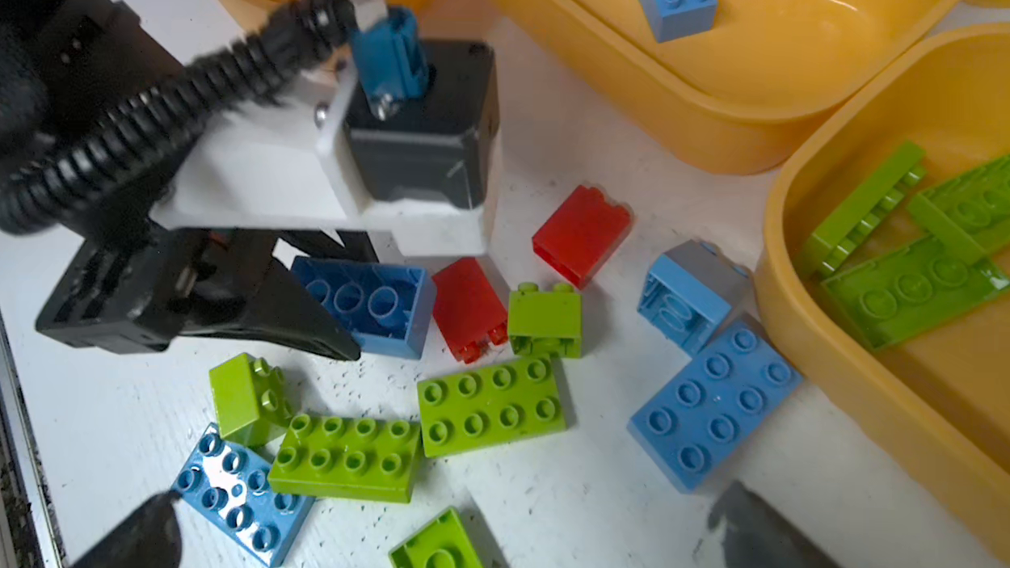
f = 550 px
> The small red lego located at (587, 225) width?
43 millimeters
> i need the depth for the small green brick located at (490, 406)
244 millimeters
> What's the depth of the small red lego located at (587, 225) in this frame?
270 millimeters
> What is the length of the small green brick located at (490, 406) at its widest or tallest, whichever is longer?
62 millimeters
